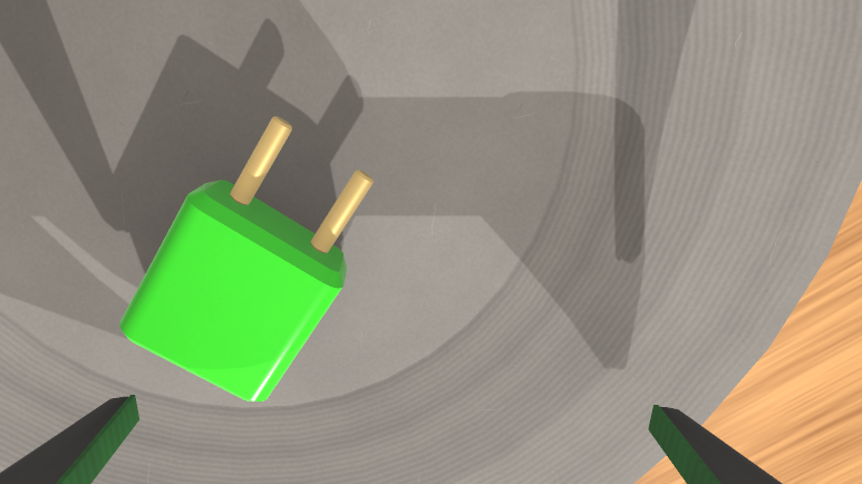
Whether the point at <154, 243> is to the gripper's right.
no
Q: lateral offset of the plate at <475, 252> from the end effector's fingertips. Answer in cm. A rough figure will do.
right by 2 cm
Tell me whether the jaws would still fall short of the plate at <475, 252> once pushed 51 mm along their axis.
no
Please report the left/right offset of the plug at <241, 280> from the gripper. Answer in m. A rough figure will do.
left by 0.03 m
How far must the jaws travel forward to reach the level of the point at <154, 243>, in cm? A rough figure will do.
2 cm
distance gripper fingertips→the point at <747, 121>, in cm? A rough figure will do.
9 cm
